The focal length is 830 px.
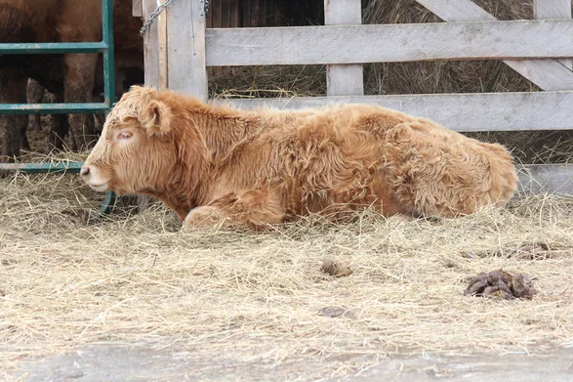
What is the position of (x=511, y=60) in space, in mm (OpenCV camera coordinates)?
(1790, -1038, 6595)

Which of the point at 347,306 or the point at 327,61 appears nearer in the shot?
the point at 347,306

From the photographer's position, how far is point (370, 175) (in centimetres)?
589

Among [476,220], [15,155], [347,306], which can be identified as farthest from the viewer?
[15,155]

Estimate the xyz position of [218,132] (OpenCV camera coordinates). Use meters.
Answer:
(-0.50, -0.43, 6.10)

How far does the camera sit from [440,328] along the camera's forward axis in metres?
3.34

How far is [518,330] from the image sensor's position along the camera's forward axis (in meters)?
3.33

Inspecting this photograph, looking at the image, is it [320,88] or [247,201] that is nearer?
[247,201]

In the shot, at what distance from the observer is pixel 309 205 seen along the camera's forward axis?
5933 millimetres

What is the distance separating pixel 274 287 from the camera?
412 cm

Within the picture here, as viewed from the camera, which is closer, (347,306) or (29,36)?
(347,306)

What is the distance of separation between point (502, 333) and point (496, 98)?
363cm

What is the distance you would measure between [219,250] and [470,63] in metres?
3.91

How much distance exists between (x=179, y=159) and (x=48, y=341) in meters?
2.91

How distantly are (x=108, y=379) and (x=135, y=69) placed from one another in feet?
24.4

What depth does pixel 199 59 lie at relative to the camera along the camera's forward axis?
6.57m

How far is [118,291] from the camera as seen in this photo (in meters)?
4.11

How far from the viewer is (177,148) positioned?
606 centimetres

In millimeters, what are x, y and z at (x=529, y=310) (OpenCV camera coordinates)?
(1058, 519, 3619)

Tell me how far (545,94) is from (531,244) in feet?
6.36

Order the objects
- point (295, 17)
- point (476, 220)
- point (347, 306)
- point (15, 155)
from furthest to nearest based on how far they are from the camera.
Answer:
point (295, 17), point (15, 155), point (476, 220), point (347, 306)

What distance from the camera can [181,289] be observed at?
4.13 m

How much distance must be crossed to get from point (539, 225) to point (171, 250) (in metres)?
2.59
